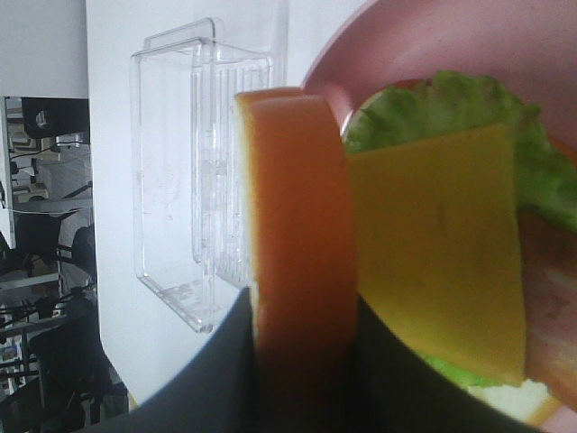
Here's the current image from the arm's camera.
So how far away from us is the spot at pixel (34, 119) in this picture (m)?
That's 1.371 m.
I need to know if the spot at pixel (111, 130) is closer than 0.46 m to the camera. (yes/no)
no
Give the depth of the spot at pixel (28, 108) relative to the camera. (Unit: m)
Somewhere near 1.366 m.
